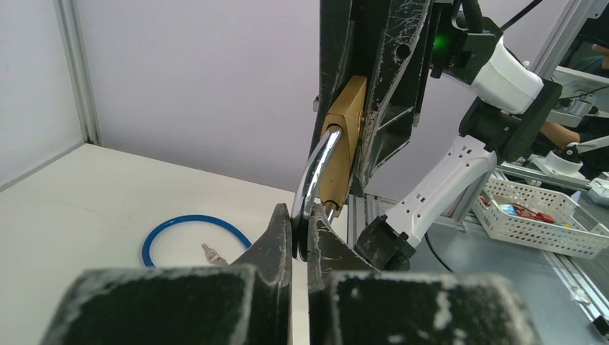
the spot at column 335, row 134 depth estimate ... 14.4 centimeters
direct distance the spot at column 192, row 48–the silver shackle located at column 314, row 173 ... 70.4 centimeters
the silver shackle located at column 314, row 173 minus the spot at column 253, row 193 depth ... -61.8 centimeters
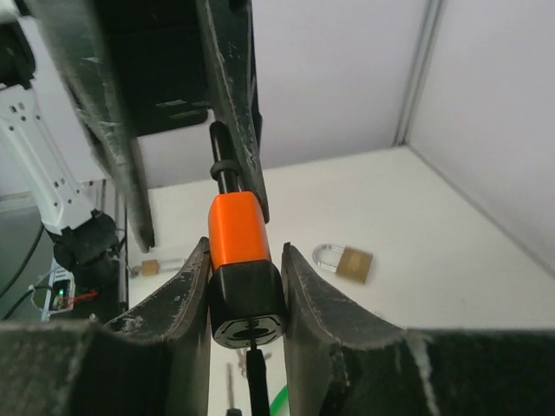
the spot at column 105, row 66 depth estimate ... 12.7 centimeters
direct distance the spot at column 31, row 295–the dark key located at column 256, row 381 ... 63.7 centimeters
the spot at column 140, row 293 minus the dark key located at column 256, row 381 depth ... 50.4 centimeters
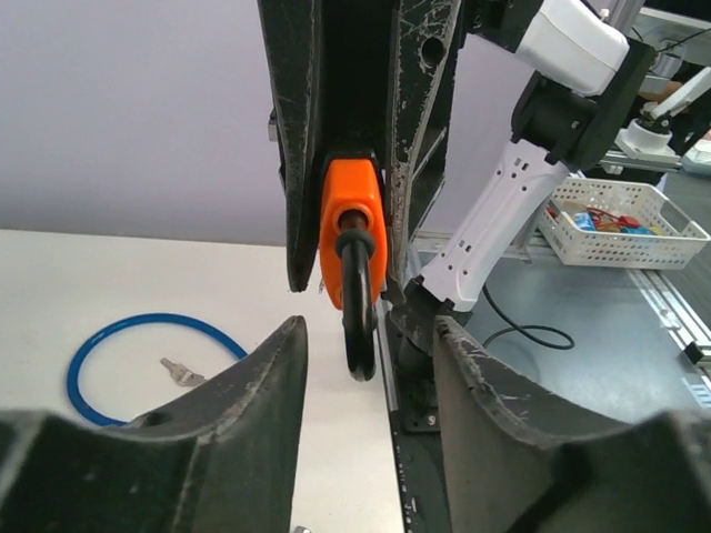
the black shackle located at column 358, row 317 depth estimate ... 11.4 centimeters
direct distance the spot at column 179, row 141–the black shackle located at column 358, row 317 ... 71.6 centimeters
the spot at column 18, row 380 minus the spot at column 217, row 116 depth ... -15.5 centimeters
